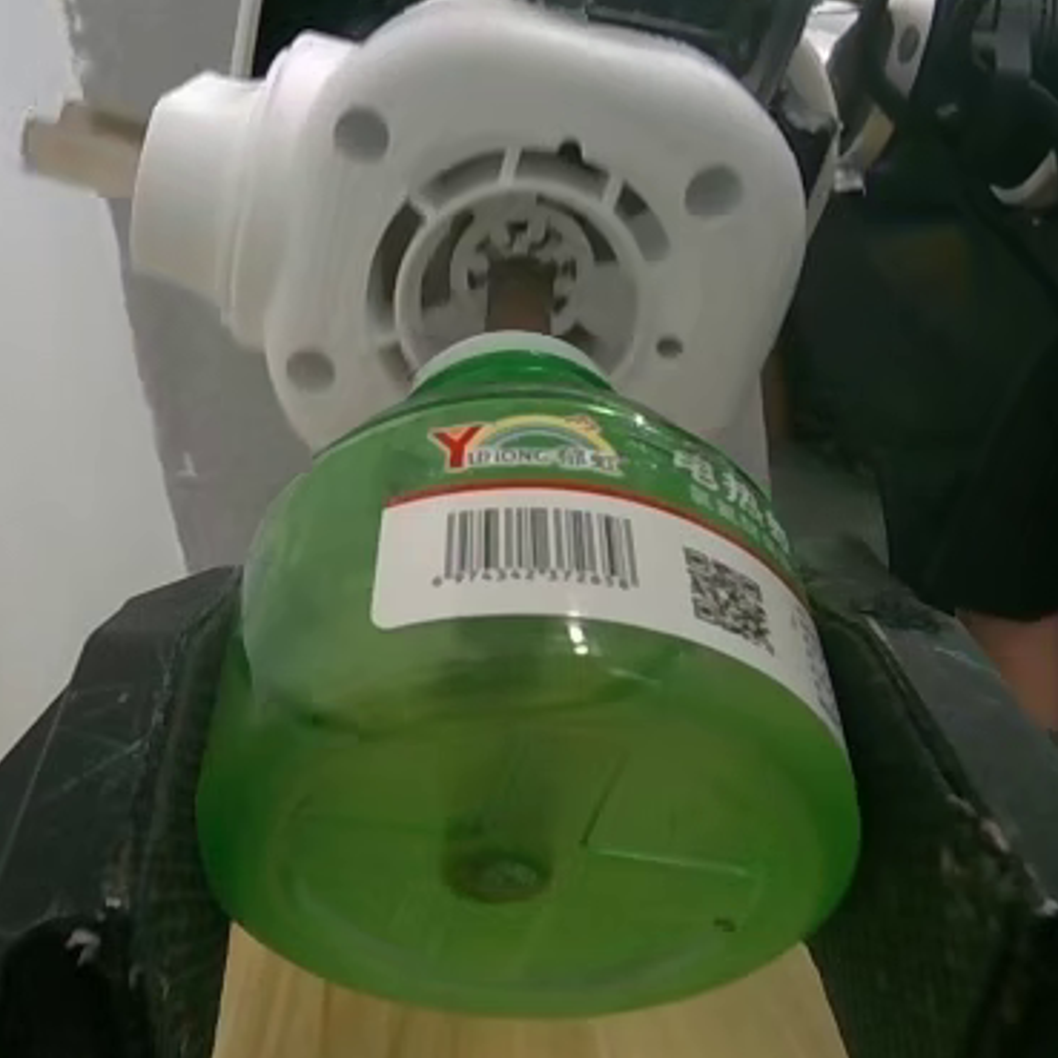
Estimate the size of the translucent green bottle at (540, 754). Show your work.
Actual size ≈ 4.6 cm
Opposite edges: (488, 1009), (616, 394)
Size in pixels = √((616 - 488)² + (1009 - 394)²) = 628 px
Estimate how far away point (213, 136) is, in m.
0.12
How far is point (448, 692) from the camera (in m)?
0.06
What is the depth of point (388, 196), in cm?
11.9
